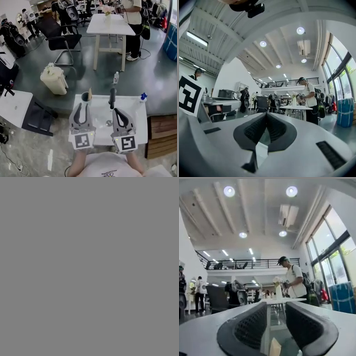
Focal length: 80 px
For this image, is the camera closer to the spot at x=275, y=283 or not, when compared with the spot at x=263, y=204? Return a boolean.
true
In this picture, how far from the camera is the spot at x=340, y=242?
2.46 m
What's the straight distance from the spot at x=311, y=226 over to the spot at x=221, y=215?
5.49 m
How far back from the lens is the spot at x=311, y=226?
3.91 m
Camera-to-spot at x=221, y=215 range?
4.51 m
Is the spot at x=222, y=197 less than 6 m from the camera? Return a boolean.
true
Can you tell how far the spot at x=235, y=217 is from the camera?
4.79 m
